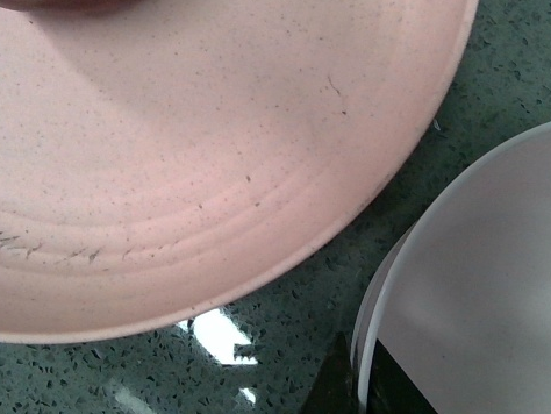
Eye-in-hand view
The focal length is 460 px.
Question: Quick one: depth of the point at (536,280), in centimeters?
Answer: 13.2

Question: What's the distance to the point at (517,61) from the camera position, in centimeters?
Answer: 14.7

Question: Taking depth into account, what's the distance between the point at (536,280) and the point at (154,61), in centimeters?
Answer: 13.2

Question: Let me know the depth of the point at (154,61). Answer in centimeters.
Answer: 14.4

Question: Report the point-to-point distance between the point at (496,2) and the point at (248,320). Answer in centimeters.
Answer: 12.9

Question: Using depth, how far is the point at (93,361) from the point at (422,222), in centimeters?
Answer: 10.7

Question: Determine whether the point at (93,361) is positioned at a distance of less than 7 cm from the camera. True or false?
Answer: false

